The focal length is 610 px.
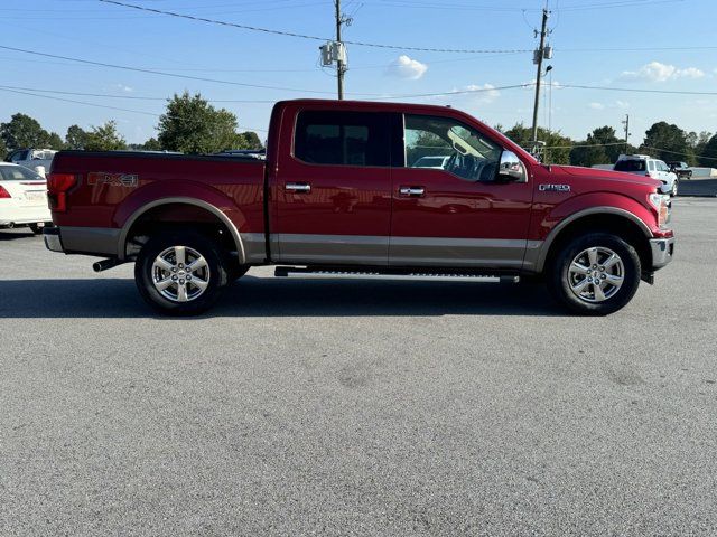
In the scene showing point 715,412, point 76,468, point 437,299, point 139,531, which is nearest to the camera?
point 139,531

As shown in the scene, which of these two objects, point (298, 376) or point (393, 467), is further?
point (298, 376)

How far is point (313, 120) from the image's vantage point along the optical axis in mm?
6094

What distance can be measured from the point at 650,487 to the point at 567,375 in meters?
1.58

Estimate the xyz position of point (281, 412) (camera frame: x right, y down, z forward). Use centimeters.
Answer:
(-48, 90, 381)

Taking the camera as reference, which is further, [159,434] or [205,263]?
[205,263]

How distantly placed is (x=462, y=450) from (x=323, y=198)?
10.7 ft

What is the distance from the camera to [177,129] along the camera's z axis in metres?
58.0

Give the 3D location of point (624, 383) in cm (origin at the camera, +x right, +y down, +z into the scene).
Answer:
(189, 81, 434)

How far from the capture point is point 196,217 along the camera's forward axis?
20.1 ft

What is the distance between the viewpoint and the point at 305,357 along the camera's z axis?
4879 millimetres

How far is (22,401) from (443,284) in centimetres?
517

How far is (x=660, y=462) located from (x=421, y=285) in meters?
4.77

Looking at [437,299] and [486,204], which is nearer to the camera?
[486,204]

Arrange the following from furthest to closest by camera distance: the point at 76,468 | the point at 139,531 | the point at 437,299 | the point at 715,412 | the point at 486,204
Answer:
1. the point at 437,299
2. the point at 486,204
3. the point at 715,412
4. the point at 76,468
5. the point at 139,531

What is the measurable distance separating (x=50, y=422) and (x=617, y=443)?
3.29 meters

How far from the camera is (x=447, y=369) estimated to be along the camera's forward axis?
15.1 feet

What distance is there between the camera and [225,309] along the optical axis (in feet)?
21.3

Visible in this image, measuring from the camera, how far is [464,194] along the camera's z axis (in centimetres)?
595

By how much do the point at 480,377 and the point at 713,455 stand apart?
61.4 inches

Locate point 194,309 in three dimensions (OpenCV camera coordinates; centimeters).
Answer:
(-163, 41, 608)

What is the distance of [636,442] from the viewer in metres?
3.41

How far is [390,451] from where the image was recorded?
10.8ft
